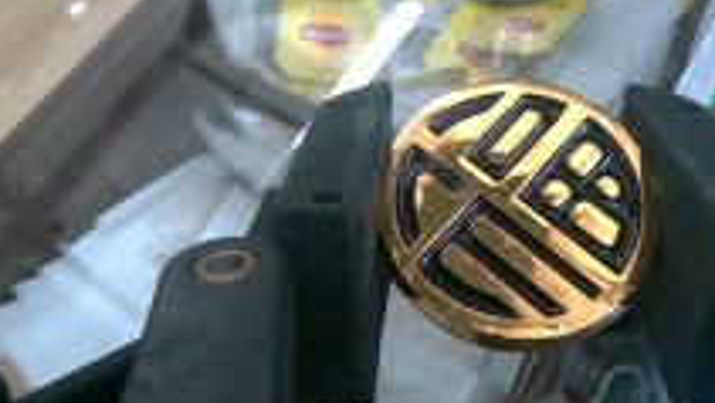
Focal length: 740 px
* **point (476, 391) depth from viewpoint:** 0.173 metres
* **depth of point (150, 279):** 0.199 metres
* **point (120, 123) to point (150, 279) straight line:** 0.042 metres
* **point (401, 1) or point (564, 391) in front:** point (564, 391)
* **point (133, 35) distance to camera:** 0.191 metres
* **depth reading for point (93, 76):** 0.187 metres
